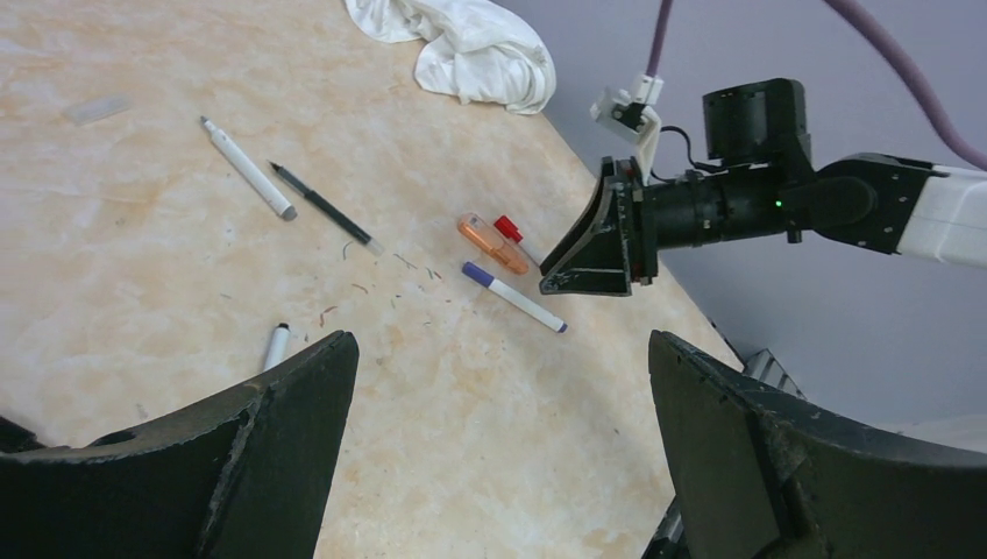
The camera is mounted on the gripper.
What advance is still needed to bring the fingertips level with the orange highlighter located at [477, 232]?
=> Around 11.2 inches forward.
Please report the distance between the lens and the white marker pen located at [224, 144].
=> The depth is 15.9 inches.
